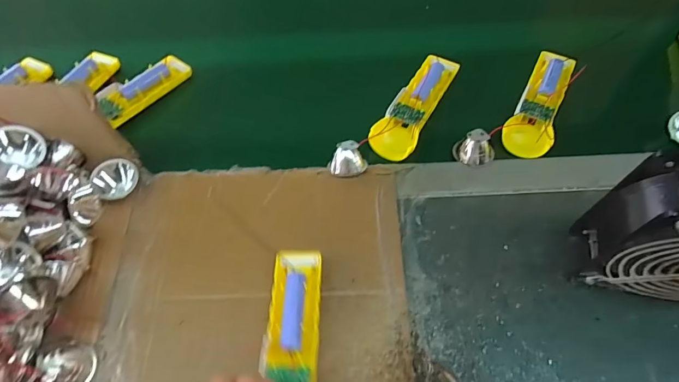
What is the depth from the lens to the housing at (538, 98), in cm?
46.8
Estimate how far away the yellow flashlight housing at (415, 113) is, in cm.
47.5
